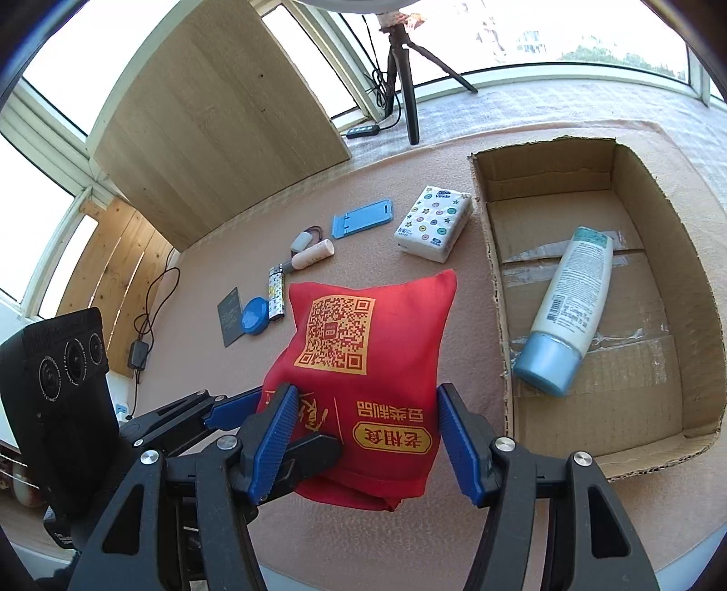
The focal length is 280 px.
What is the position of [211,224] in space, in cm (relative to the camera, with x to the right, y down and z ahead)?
(-35.7, -21.2, 55.6)

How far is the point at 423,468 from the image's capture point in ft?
0.340

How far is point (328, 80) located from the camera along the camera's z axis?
39.8cm

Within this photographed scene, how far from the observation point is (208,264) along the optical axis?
1.653 feet

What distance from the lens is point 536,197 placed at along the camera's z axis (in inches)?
8.87

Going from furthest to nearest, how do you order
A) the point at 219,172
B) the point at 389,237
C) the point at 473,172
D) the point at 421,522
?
the point at 219,172
the point at 389,237
the point at 473,172
the point at 421,522

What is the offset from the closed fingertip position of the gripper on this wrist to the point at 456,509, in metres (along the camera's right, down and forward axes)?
(0.067, 0.107, 0.034)

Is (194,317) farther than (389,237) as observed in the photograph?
Yes

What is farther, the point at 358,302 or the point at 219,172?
the point at 219,172

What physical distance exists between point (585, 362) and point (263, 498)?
0.214 metres

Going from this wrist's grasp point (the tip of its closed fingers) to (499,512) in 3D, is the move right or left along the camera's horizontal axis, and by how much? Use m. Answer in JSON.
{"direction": "right", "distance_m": 0.029}

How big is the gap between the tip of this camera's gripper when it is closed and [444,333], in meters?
0.119

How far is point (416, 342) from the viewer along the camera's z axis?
0.104 meters

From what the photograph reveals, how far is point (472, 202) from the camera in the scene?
265 millimetres

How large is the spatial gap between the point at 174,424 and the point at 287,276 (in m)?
0.257

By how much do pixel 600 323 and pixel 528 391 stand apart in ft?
0.270

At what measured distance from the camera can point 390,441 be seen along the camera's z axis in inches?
4.04

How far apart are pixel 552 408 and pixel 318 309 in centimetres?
17.2

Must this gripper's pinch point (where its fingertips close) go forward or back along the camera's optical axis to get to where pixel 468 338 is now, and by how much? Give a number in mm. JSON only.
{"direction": "forward", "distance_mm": 86}

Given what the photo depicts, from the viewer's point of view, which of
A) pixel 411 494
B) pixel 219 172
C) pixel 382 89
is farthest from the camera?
pixel 219 172

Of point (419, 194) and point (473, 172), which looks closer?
point (473, 172)

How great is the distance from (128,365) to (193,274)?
11.26 inches

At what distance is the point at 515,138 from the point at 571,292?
0.815ft

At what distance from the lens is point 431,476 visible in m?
0.184

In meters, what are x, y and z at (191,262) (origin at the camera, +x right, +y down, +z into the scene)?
(-0.414, -0.126, 0.568)

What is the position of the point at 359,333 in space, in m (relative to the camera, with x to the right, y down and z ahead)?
(-0.002, 0.007, 0.108)

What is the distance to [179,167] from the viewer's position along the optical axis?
42.4cm
